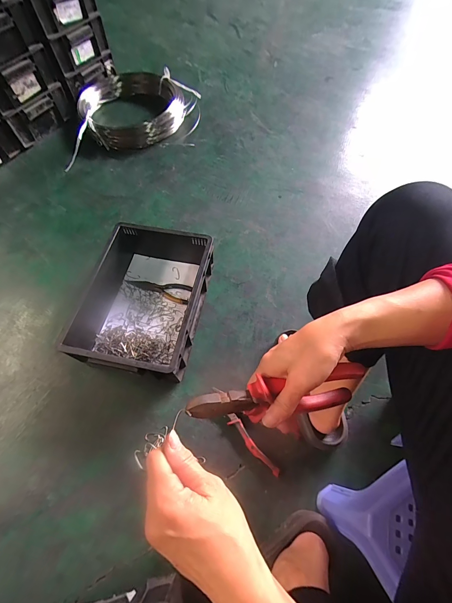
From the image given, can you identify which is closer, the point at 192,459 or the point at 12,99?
the point at 192,459

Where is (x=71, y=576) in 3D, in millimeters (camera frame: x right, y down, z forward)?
(-263, 470, 486)

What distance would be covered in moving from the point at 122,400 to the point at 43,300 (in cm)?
35.1

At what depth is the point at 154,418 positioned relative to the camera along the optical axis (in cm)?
60.3

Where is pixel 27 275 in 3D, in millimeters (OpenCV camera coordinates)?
(-541, -70, 777)

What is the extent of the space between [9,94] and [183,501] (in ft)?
4.064

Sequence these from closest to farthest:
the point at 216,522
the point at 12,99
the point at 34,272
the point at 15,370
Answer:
the point at 216,522 → the point at 15,370 → the point at 34,272 → the point at 12,99

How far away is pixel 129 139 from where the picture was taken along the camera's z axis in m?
1.032

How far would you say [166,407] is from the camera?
0.608 m

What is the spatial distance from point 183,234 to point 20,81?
81.3cm

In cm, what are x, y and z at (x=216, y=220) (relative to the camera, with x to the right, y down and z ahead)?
(-2.9, -24.5, 85.7)

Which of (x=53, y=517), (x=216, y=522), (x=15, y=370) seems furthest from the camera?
(x=15, y=370)

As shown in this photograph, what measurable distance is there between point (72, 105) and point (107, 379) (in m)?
1.061

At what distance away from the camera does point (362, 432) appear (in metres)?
0.590

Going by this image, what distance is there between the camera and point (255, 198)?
2.926 ft

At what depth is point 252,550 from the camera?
20.9 cm

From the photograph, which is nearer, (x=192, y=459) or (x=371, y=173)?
(x=192, y=459)

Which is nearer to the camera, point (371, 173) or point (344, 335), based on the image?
point (344, 335)

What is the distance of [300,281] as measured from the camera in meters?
0.743

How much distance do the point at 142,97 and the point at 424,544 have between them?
4.934ft

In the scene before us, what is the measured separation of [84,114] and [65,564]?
128.5cm

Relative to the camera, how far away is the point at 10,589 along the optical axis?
0.480 m

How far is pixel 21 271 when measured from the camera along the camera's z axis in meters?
0.783
